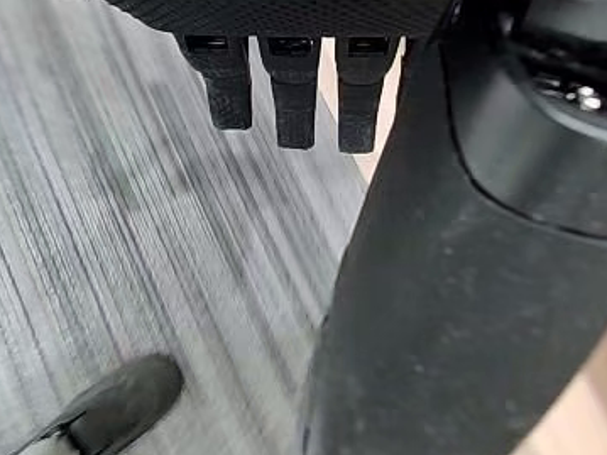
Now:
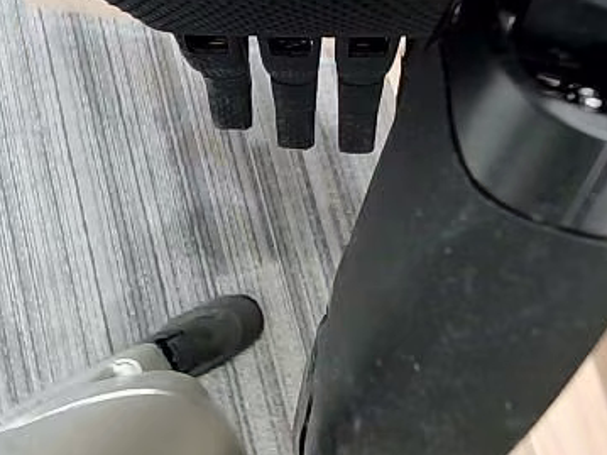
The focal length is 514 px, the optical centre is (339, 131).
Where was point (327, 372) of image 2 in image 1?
on the gripper
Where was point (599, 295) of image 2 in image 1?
on the gripper
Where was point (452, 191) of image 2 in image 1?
on the gripper
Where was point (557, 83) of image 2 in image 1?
on the gripper
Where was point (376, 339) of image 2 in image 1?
on the gripper
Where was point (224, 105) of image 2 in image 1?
on the gripper
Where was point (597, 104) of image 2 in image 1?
on the gripper
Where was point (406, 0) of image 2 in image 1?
on the gripper
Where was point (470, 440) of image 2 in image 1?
on the gripper
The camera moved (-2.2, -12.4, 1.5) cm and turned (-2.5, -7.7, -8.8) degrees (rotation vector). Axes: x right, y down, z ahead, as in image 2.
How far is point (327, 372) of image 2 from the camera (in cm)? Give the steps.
Match in image 1: it moves with the camera, so can't triangulate
Depth by eye ≈ 9.3 cm
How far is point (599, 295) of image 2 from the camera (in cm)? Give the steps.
Match in image 1: it moves with the camera, so can't triangulate
Depth by eye ≈ 6.3 cm
